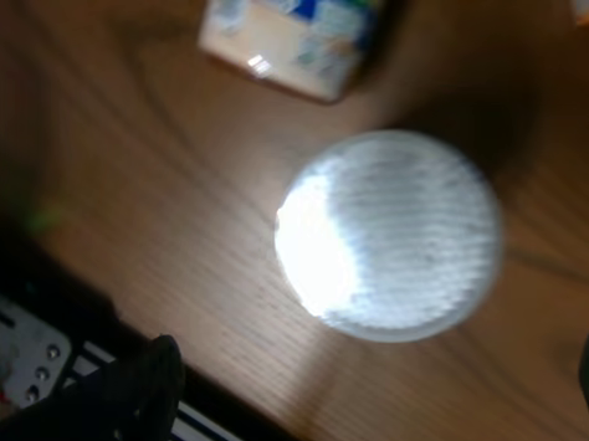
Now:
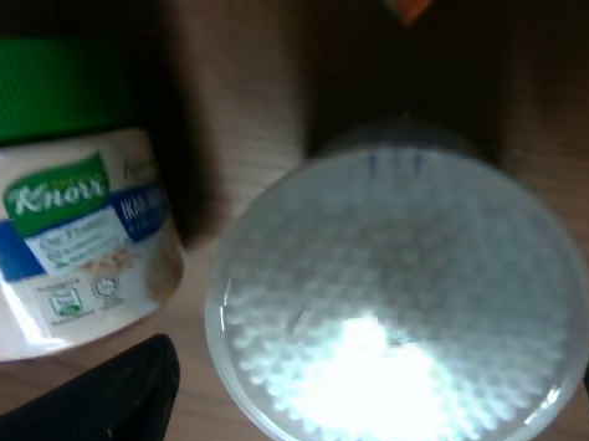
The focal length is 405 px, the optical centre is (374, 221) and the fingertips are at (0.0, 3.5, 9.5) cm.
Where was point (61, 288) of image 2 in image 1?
[309, 43]
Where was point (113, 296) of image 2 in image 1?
[326, 71]
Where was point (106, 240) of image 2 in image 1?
[346, 33]
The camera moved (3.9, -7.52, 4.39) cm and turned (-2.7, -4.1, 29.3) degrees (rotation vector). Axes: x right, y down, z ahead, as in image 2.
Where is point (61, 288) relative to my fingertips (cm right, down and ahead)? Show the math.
In image 1: (309, 43)
Lens distortion: small
With the camera's turn undone = (309, 43) rotated by (2.7, 4.1, -29.3) degrees = (253, 72)
Shift in y = 72 - 288 = -216 px
Pixels from centre = 72 - 221 = -149 px
Depth = (focal length * move down - pixels from centre * move ahead) / shift = (405 * (-7.52) - (-149) * 4.39) / (-216) = (-3045.6 - (-654.11)) / (-216) = -2391.49 / (-216) = 11.1 cm
Right of the camera = (x - centre x) * depth / focal length = (61 - 374) * 11.1 / 405 = -8.6 cm
Down from the camera = (y - centre y) * depth / focal length = (288 - 221) * 11.1 / 405 = 1.8 cm
Offset = (right, down, depth) - fingertips = (-8.6, 1.8, 11.1) - (0.0, 3.5, 9.5) = (-8.6, -1.7, 1.6) cm
Would the fingertips close on that exact spot? no
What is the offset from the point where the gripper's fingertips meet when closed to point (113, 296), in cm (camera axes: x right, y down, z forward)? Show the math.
In image 1: (326, 71)
Lens distortion: small
With the camera's turn undone = (326, 71) rotated by (2.7, 4.1, -29.3) degrees = (281, 88)
Shift in y = 88 - 296 = -208 px
Pixels from centre = 88 - 221 = -133 px
Depth = (focal length * move down - pixels from centre * move ahead) / shift = (405 * (-7.52) - (-133) * 4.39) / (-208) = (-3045.6 - (-583.87)) / (-208) = -2461.73 / (-208) = 11.8 cm
Right of the camera = (x - centre x) * depth / focal length = (113 - 374) * 11.8 / 405 = -7.6 cm
Down from the camera = (y - centre y) * depth / focal length = (296 - 221) * 11.8 / 405 = 2.2 cm
Offset = (right, down, depth) - fingertips = (-7.6, 2.2, 11.8) - (0.0, 3.5, 9.5) = (-7.6, -1.3, 2.3) cm
Would the fingertips close on that exact spot? no
